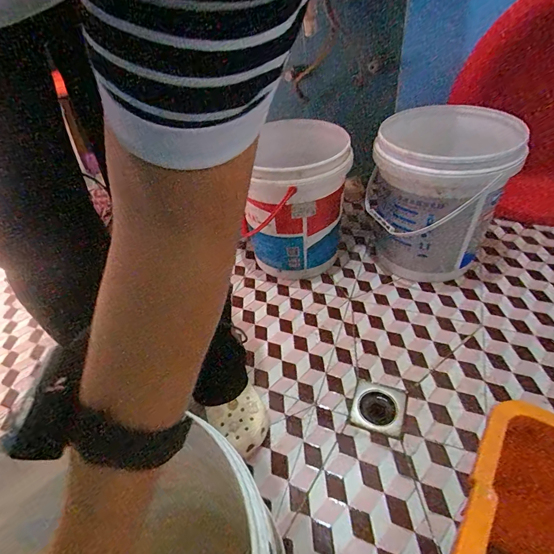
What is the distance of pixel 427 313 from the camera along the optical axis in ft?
2.792

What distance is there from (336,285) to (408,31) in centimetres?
57.7

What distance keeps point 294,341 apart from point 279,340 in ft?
0.112

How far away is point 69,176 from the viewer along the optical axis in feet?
1.340

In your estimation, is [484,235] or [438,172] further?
[484,235]

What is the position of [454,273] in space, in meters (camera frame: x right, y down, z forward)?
(0.451, -0.008, 0.883)

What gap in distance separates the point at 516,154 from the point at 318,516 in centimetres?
72.0

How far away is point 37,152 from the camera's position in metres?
0.394

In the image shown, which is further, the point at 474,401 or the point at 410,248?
the point at 410,248

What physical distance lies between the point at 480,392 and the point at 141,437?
26.26 inches

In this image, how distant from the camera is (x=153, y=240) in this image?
0.219 meters

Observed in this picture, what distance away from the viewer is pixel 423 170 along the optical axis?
0.702m

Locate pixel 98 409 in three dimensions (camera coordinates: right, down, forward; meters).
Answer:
(-0.108, 0.080, 0.211)

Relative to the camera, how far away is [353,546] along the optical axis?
0.515 m

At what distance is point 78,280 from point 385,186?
0.672m

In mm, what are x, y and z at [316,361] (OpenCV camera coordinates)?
(87, 186, 769)

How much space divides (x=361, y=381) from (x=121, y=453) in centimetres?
59.5

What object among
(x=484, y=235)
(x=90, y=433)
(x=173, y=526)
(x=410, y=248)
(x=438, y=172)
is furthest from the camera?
(x=484, y=235)

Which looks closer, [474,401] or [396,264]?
[474,401]

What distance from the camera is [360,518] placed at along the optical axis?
1.770 ft

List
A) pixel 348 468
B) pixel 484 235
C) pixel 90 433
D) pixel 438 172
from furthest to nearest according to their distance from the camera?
pixel 484 235
pixel 438 172
pixel 348 468
pixel 90 433

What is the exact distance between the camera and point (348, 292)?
0.918m

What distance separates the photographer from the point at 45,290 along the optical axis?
42.4cm
